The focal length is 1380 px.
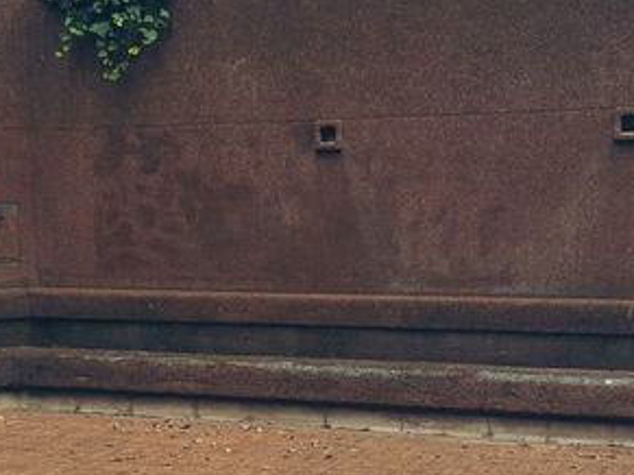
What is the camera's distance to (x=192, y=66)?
1012 centimetres

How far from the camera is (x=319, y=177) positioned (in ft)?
32.4

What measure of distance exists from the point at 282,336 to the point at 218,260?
0.78 metres

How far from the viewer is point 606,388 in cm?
867

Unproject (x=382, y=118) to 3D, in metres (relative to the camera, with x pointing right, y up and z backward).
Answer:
(0.45, 0.82, -9.65)

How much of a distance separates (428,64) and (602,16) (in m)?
1.19

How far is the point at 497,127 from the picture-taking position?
9.32 metres

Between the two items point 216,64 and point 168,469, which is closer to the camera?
point 168,469

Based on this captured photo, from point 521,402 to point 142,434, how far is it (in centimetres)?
249

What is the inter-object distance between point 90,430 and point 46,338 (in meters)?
1.45

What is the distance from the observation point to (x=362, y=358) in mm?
9637

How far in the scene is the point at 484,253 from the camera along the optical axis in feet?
30.9

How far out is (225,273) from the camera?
1018 centimetres

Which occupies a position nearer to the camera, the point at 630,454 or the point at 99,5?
the point at 630,454

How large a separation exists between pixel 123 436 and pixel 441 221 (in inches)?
103

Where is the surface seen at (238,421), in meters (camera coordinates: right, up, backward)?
(-0.55, -1.29, -9.64)

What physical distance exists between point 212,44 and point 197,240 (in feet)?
4.75

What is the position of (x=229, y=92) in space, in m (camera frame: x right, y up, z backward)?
(-0.64, 1.06, -10.06)

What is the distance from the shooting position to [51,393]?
33.6ft

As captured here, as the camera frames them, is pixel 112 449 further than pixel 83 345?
No

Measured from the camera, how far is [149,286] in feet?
34.0
